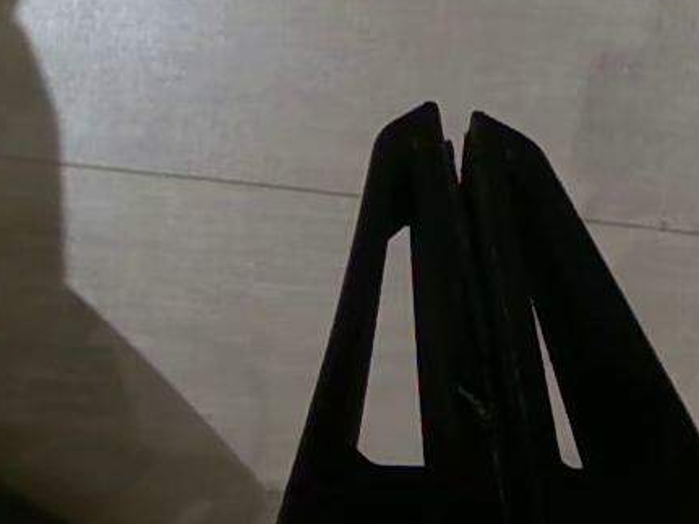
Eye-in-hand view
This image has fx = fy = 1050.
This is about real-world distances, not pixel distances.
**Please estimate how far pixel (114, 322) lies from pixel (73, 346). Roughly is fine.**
25 millimetres

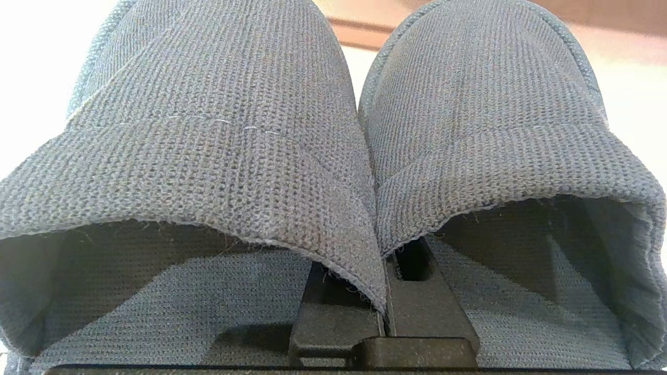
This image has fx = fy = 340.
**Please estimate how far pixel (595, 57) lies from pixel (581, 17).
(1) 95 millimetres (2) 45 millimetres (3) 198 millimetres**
1

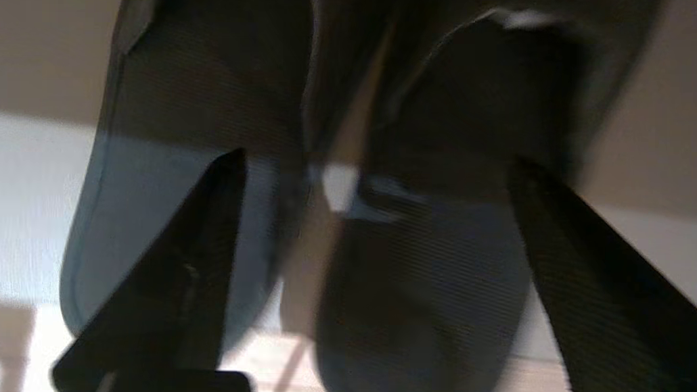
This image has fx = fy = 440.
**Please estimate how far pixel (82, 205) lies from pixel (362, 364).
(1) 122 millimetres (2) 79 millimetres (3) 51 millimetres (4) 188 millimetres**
1

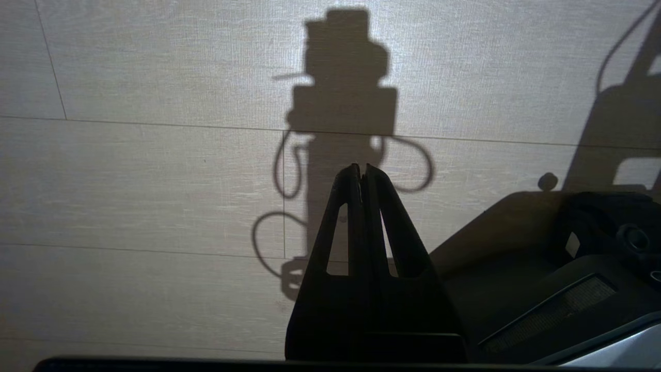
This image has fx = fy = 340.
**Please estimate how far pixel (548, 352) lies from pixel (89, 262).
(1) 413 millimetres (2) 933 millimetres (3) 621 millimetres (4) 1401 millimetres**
3

